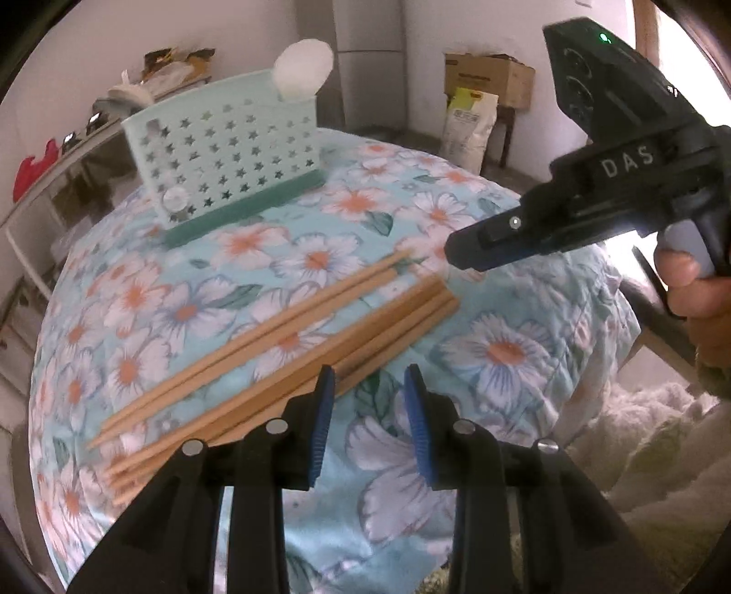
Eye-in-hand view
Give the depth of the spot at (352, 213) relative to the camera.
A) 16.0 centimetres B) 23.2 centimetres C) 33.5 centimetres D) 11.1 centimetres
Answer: B
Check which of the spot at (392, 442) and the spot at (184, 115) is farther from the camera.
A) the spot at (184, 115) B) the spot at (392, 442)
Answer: A
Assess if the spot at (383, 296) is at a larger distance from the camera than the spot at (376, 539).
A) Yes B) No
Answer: A
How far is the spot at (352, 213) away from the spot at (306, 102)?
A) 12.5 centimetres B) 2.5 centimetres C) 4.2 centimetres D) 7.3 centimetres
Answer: A
